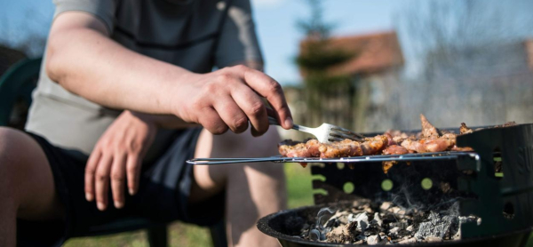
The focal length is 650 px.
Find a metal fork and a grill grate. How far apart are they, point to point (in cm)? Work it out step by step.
Metal fork: pixel (325, 131), depth ~ 95.2 cm
Grill grate: pixel (349, 160), depth ~ 78.7 cm
Difference across the image ~ 3.5 cm
Depth difference = 95.2 - 78.7 = 16.5 cm
Distance = sqrt(difference across the image**2 + depth difference**2) = sqrt(3.5**2 + 16.5**2) = 16.9 cm
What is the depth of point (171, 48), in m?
1.378
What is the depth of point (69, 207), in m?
1.141
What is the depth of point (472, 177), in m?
0.801
